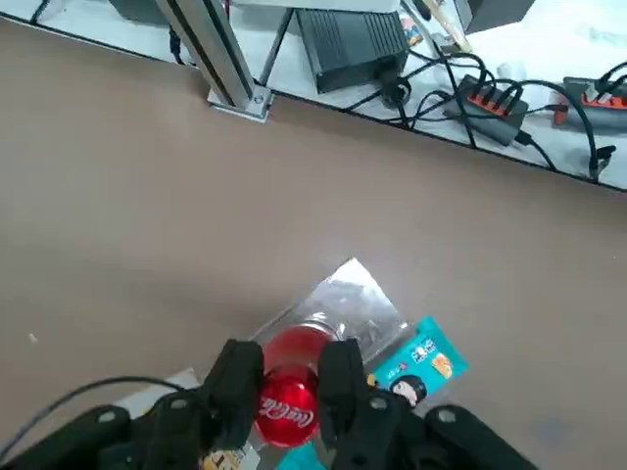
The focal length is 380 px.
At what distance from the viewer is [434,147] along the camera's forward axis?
0.50 meters

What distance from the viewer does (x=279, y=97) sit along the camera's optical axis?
0.52 metres

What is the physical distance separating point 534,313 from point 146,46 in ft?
2.10

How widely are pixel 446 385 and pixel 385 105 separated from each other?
36.9 cm

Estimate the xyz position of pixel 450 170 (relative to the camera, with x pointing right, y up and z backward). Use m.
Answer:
(0.174, 0.089, -0.493)

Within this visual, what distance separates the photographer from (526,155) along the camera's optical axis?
49.6cm

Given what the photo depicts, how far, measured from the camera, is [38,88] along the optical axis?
544 mm

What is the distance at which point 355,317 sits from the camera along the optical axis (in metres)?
0.33

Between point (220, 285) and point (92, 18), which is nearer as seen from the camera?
point (220, 285)

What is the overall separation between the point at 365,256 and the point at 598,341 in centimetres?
29.6

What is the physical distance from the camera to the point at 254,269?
48.8 centimetres

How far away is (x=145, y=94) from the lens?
0.53 meters

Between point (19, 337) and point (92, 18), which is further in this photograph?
point (92, 18)

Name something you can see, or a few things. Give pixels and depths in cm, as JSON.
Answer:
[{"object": "bottled Coca-Cola", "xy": [287, 400], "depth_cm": 13.1}]

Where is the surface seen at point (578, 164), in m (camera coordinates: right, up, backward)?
(0.342, 0.097, -0.490)

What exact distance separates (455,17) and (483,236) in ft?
1.03

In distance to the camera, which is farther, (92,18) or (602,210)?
(92,18)

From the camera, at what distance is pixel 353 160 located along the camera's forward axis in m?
0.50
